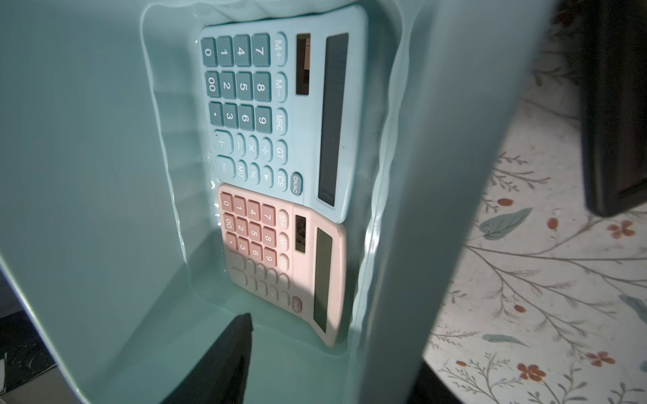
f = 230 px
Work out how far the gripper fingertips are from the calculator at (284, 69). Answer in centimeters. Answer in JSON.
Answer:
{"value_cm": 14.6}
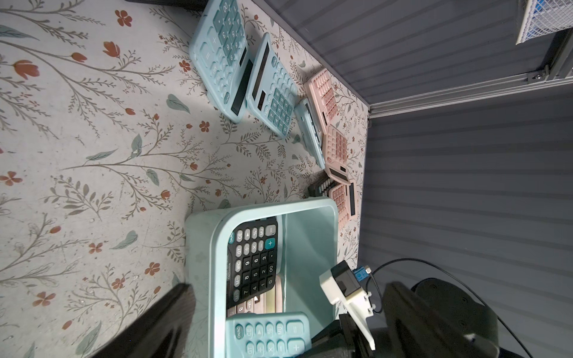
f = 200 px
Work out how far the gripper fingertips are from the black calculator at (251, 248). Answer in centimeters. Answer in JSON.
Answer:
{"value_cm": 23.6}
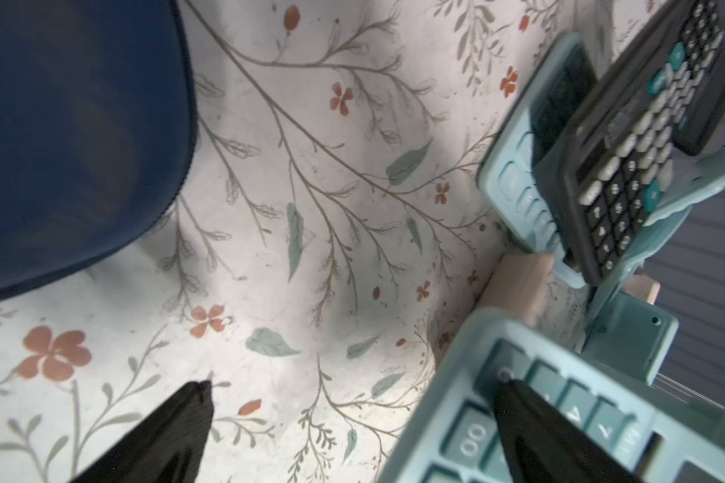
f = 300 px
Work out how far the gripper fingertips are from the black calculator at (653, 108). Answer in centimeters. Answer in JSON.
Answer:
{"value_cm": 25.8}
